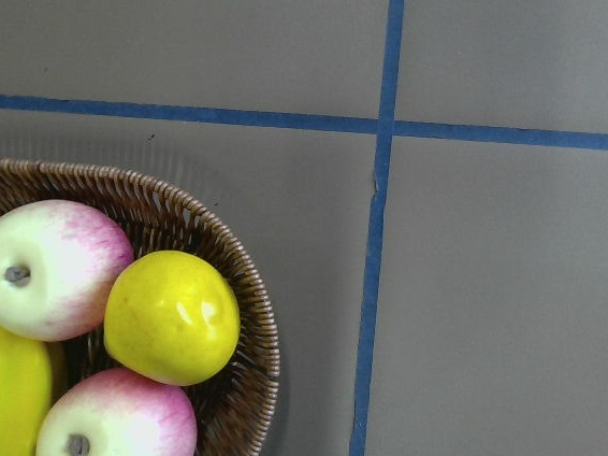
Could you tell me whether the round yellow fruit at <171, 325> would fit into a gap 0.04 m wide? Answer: no
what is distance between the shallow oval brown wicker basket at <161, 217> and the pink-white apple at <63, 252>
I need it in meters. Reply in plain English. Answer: Straight line: 0.062 m.
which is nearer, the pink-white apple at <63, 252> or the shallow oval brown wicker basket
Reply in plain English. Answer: The pink-white apple is closest.
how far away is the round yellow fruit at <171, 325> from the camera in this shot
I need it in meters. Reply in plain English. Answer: It's roughly 0.250 m from the lens.
